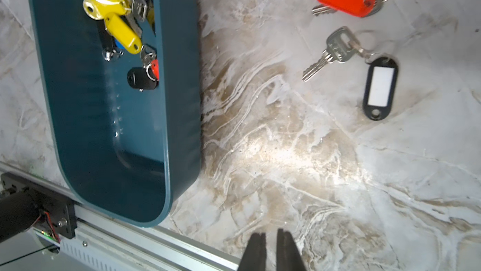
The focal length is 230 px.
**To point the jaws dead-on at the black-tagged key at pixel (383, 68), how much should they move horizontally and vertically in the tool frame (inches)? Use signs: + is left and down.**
-3.4, -1.3

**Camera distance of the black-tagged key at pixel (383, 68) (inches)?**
7.3

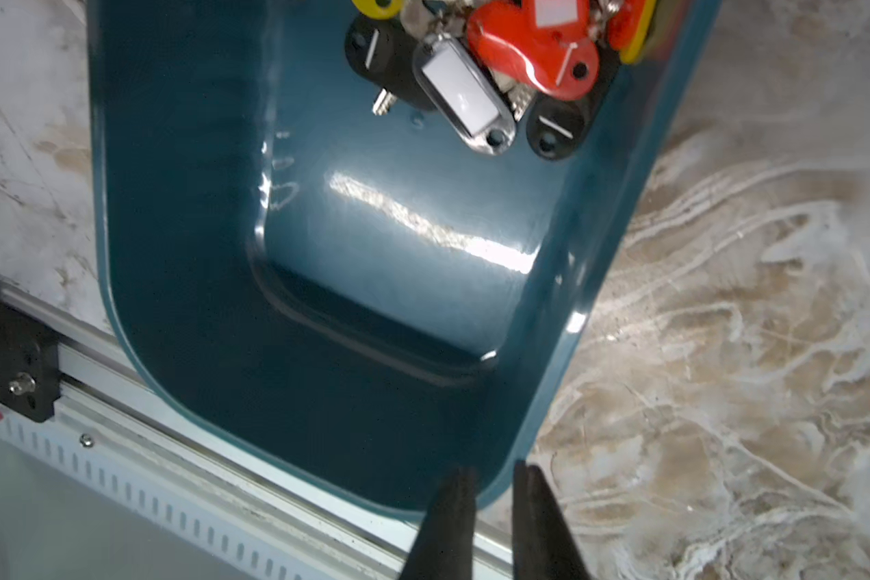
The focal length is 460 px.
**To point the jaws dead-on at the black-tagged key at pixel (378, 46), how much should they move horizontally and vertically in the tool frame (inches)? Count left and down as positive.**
+1.8, -2.6

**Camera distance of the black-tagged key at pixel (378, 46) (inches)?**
7.1

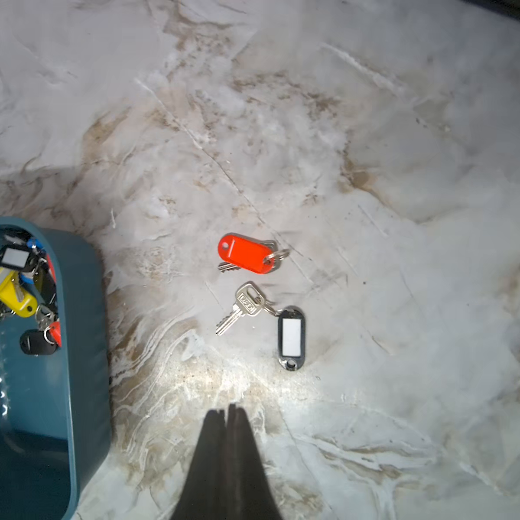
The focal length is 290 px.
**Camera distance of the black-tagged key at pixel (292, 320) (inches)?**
9.4

